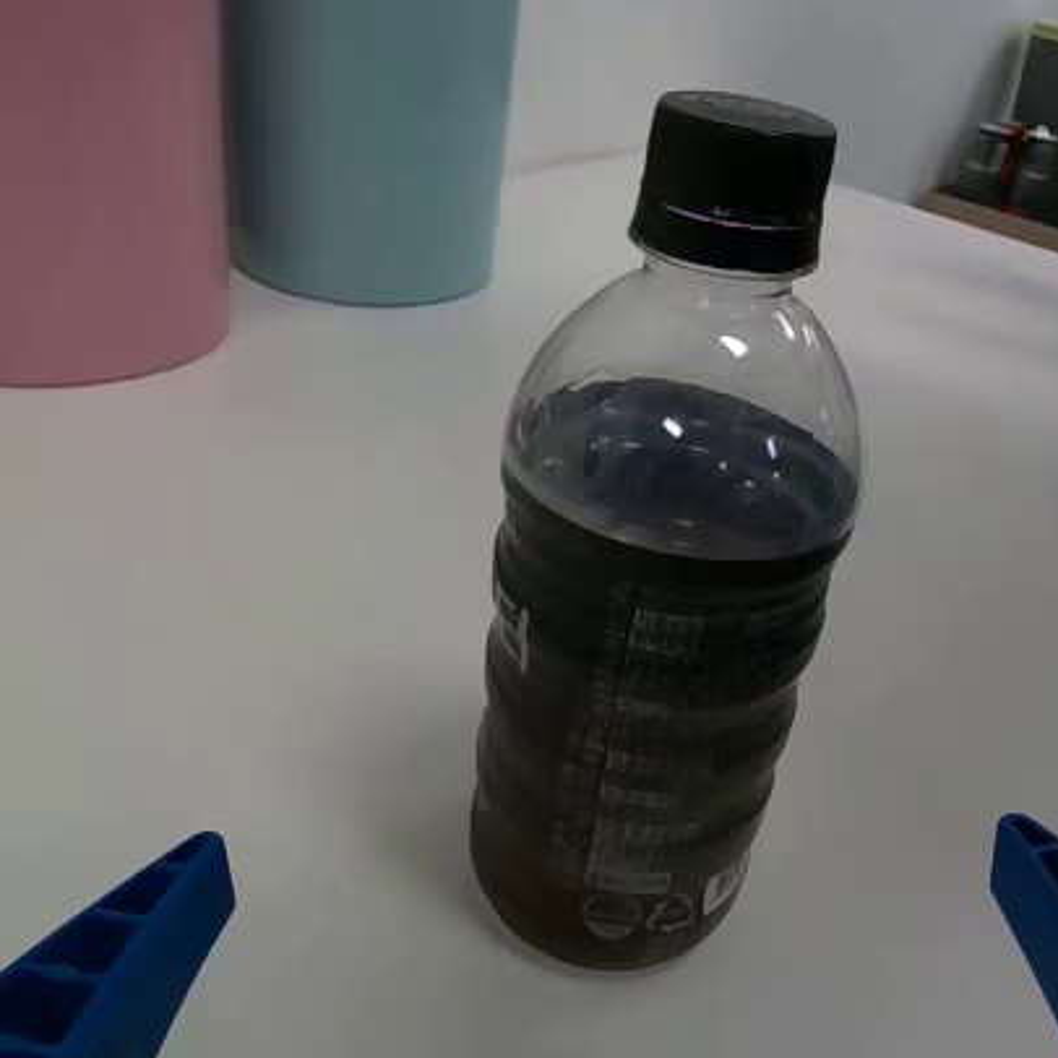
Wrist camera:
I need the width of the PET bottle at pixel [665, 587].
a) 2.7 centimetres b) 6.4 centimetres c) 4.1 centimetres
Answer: b
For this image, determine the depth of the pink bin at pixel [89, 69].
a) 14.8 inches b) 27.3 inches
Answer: a
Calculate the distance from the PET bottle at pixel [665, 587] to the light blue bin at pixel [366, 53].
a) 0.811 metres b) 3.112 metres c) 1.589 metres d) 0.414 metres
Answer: d
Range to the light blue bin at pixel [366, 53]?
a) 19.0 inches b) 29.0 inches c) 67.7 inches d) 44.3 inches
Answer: a
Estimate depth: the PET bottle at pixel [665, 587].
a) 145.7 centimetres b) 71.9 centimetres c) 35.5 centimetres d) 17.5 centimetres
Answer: d
